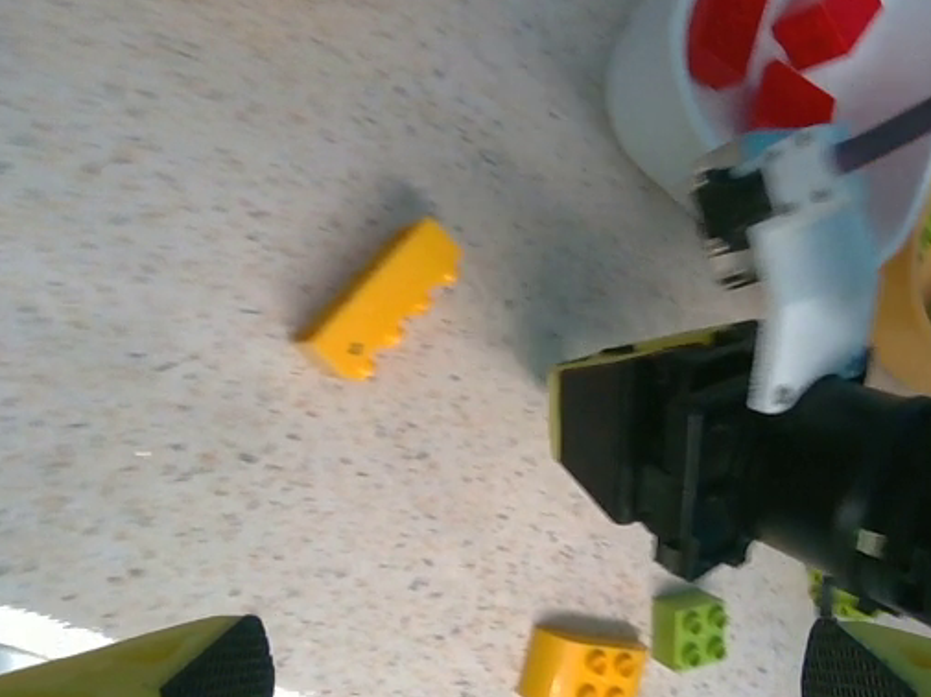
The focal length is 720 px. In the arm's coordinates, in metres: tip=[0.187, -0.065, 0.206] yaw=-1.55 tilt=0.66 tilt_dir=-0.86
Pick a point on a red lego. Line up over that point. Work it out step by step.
Red lego: pixel (828, 15)
Spot straight below the gripper: (262, 451)
Offset right in the picture ≈ 0.259 m
Offset up in the picture ≈ 0.200 m
Picture right, in the arm's axes = (cos(yaw), sin(yaw)) = (cos(-1.55), sin(-1.55)) = (0.021, -1.000)
Picture up, in the arm's axes = (-sin(yaw), cos(yaw)) = (1.000, 0.021)
Move = offset right × picture right + offset up × picture up = 0.259 × (0.021, -1.000) + 0.200 × (1.000, 0.021) = (0.205, -0.255) m
Target = tip + move = (0.187, -0.065) + (0.205, -0.255) = (0.392, -0.320) m
Length of the move = √(0.205² + (-0.255)²) = 0.327 m
Already lined up (within 0.02 m)? 0.327 ≥ 0.02, so no
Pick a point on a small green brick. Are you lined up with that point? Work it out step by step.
Small green brick: pixel (688, 618)
Spot straight below the gripper: (262, 451)
Offset right in the picture ≈ 0.188 m
Offset up in the picture ≈ -0.092 m
Picture right, in the arm's axes = (cos(yaw), sin(yaw)) = (cos(-1.55), sin(-1.55)) = (0.021, -1.000)
Picture up, in the arm's axes = (-sin(yaw), cos(yaw)) = (1.000, 0.021)
Move = offset right × picture right + offset up × picture up = 0.188 × (0.021, -1.000) + (-0.092) × (1.000, 0.021) = (-0.088, -0.190) m
Target = tip + move = (0.187, -0.065) + (-0.088, -0.190) = (0.099, -0.255) m
Length of the move = √((-0.088)² + (-0.190)²) = 0.209 m
Lined up (within 0.02 m)? 0.209 ≥ 0.02, so no
